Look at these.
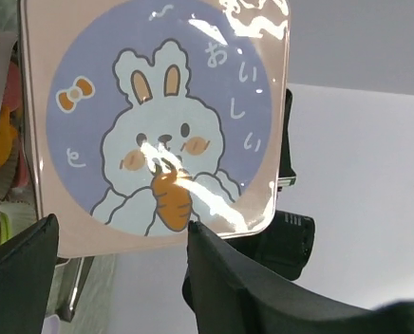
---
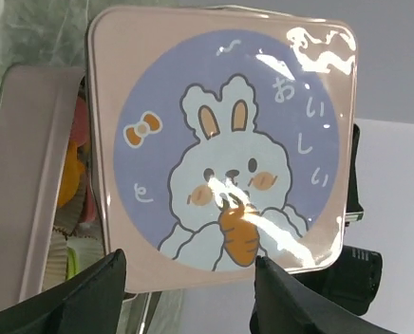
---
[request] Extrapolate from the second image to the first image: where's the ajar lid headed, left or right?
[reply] left
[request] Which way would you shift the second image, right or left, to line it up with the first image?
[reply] left
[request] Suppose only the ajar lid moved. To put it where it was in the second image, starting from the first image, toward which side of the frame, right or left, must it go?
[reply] right
